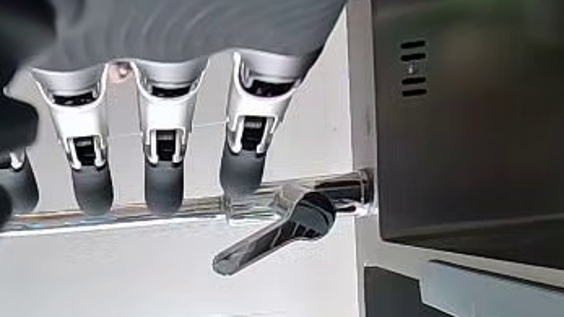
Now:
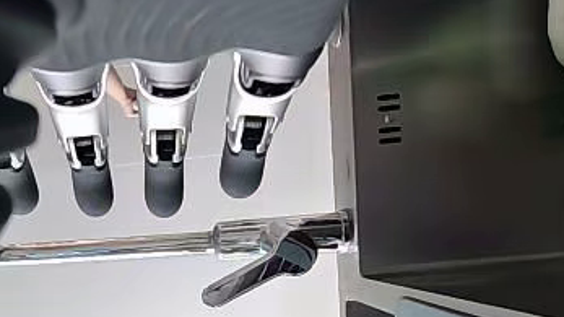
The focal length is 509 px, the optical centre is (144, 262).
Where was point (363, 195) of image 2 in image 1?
[384, 153]
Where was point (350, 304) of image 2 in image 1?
[369, 270]
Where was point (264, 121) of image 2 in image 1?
on the gripper
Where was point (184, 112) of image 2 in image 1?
on the gripper
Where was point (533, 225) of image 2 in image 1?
out of view
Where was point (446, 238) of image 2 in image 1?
[473, 197]
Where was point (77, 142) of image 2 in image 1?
on the gripper
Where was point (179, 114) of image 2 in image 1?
on the gripper
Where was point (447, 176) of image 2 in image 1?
[476, 131]
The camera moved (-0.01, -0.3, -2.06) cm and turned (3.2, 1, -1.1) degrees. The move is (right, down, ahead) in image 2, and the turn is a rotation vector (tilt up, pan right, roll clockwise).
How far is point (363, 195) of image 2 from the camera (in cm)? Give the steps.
Match in image 1: (384, 153)
Lens distortion: small
With the camera's turn undone = (384, 153) rotated by (-3.2, -1, 1.1) degrees = (373, 188)
Parallax in x = 373 - 363 = 10 px
Pixels from centre = 373 - 144 = 229 px
Depth = (focal length * move right - pixels from centre * move ahead) / parallax = (509 * (-0.01) - 229 * (-2.06)) / 10 = (-5.09 - (-471.74)) / 10 = 466.65 / 10 = 46.7 cm
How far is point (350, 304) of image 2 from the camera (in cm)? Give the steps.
Match in image 1: (369, 270)
Lens distortion: small
With the camera's turn undone = (369, 270) rotated by (-3.2, -1, 1.1) degrees = (359, 303)
Parallax in x = 359 - 350 = 9 px, too small to triangulate
Estimated depth: about 51.7 cm
